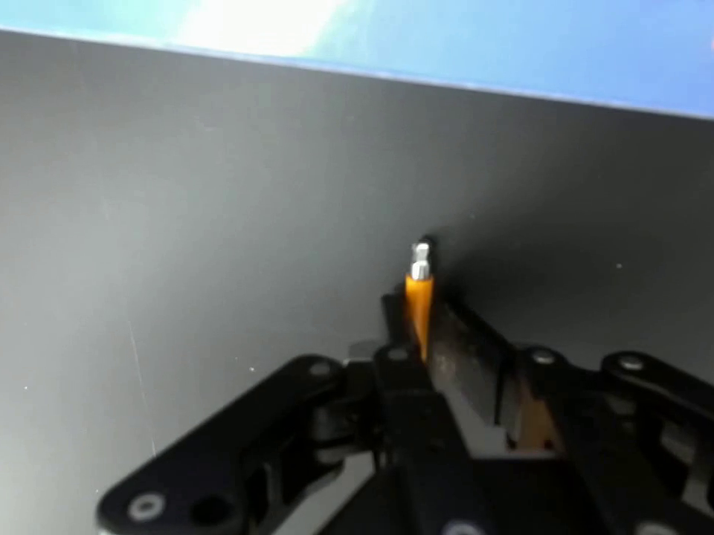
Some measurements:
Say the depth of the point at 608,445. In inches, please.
Roughly 3.6 inches.
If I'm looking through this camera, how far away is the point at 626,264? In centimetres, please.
Around 15.1 centimetres.
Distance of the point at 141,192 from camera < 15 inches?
yes
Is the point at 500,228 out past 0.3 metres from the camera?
no
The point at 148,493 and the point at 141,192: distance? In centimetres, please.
Looks like 12.1 centimetres.
